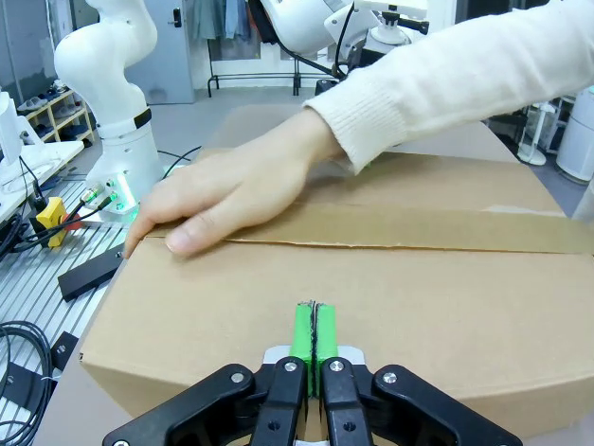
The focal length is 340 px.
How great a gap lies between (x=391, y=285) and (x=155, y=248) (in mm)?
153

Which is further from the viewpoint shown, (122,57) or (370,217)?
(122,57)

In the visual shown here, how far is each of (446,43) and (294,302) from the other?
23.1cm

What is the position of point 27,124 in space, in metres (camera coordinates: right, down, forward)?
(-0.795, -0.294, 0.758)

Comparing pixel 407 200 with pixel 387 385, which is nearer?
pixel 387 385

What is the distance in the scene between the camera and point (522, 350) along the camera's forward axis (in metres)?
0.137

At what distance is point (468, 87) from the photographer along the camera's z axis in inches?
9.24

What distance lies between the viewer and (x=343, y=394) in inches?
3.60

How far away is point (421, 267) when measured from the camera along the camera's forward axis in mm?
186

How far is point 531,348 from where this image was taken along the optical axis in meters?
0.137

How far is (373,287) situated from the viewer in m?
0.176

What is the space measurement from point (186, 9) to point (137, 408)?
3763mm

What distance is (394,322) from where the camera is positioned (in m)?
0.157

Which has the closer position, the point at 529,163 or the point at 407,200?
the point at 407,200

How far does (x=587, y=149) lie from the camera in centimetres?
209.4

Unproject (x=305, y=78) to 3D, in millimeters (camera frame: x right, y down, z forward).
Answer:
(99, -1682, 3752)

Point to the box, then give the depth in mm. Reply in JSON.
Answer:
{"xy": [419, 297], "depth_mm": 169}

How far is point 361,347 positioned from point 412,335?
26mm
